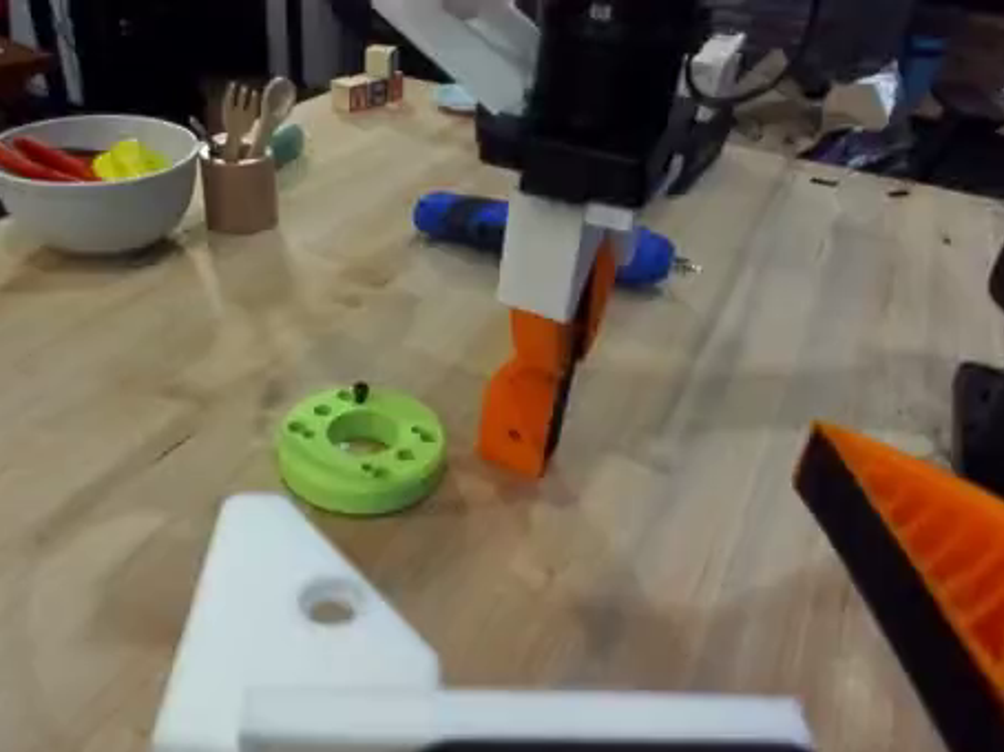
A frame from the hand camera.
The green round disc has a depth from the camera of 437mm.
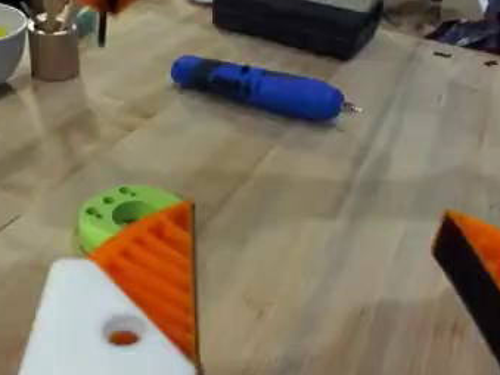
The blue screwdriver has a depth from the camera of 597mm.
